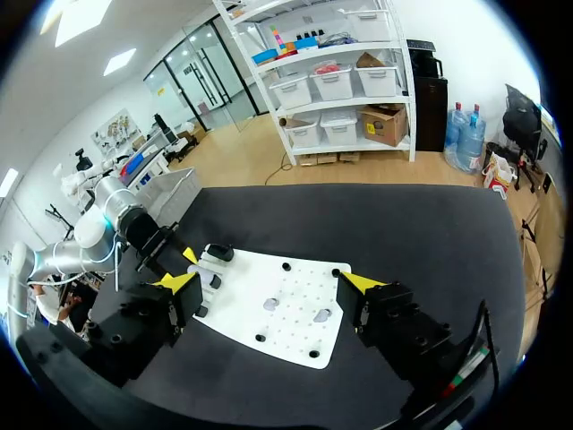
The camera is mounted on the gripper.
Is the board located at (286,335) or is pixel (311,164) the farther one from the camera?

pixel (311,164)

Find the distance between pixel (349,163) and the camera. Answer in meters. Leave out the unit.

1.56

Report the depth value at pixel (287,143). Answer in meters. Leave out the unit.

1.69

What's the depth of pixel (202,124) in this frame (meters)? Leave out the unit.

4.03

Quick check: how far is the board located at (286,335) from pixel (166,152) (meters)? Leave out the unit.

4.27

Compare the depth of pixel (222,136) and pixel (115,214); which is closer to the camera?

pixel (115,214)

